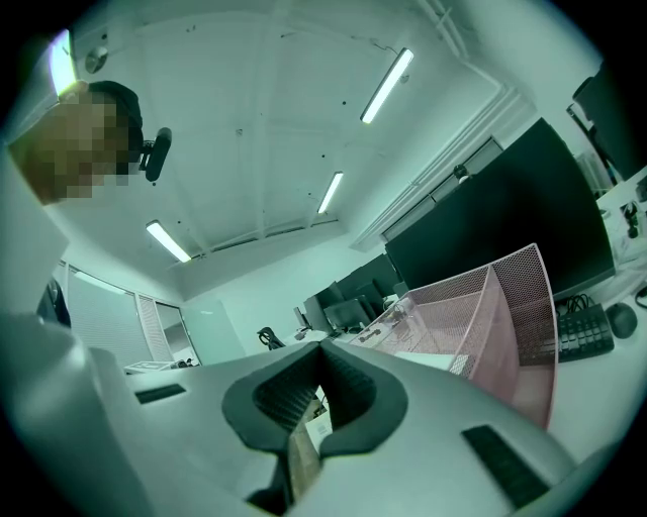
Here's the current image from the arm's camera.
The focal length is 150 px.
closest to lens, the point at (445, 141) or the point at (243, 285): the point at (445, 141)
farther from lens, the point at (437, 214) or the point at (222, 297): the point at (222, 297)
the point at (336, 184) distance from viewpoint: 2.65 m
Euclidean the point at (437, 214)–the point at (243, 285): 3.51 m
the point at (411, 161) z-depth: 2.37 m
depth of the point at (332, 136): 2.22 m
